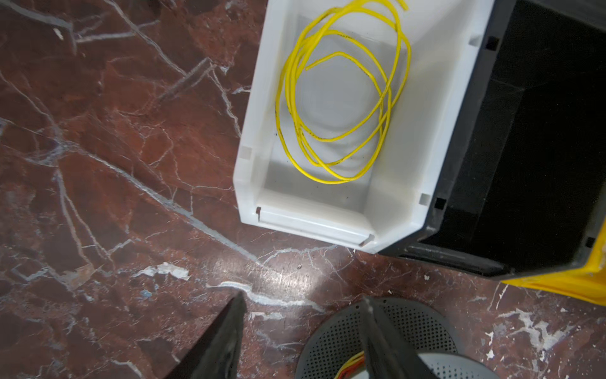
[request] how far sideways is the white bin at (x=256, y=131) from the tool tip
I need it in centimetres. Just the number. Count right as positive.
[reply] -2.5
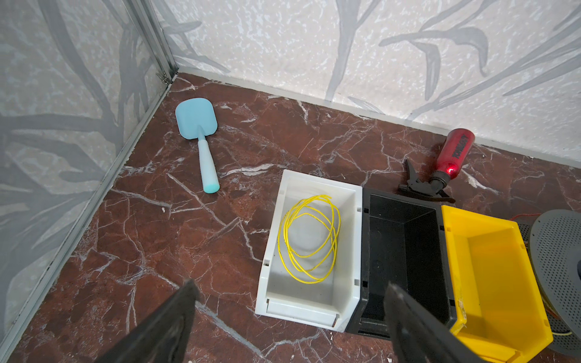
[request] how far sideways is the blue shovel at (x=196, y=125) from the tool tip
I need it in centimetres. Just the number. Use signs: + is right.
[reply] -17.5
